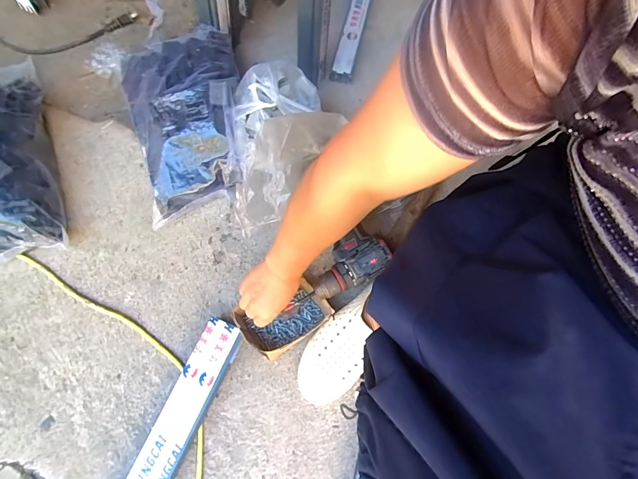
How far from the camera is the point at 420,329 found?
208mm

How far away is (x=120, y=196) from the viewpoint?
2.254 ft

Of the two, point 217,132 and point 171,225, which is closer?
point 217,132

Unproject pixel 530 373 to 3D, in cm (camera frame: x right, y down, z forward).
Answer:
(11.0, 7.0, 18.0)

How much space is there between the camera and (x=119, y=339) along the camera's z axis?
0.602 metres

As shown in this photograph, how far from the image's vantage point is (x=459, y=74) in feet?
0.607

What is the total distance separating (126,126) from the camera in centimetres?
72.8

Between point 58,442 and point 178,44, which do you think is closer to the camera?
point 58,442

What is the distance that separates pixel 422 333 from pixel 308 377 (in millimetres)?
391

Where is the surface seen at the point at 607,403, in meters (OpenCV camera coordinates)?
(0.153, 0.087, 0.182)

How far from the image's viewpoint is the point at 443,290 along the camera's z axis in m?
0.241

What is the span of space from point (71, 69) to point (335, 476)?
1005mm

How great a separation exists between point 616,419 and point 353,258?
1.282 feet

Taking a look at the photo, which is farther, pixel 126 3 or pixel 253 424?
pixel 126 3

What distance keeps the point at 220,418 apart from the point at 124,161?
0.533 m

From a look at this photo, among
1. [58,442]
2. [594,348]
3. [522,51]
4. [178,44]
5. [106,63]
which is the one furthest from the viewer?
[106,63]

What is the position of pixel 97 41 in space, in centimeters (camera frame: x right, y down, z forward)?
(-51.3, -45.8, 79.7)

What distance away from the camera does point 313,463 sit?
54.9 centimetres

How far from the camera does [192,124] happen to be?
0.602 m

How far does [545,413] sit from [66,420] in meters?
0.698

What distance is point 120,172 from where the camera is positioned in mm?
700

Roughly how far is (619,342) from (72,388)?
73.5 cm

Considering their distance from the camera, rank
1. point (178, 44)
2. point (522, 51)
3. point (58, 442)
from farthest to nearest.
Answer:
point (178, 44) → point (58, 442) → point (522, 51)
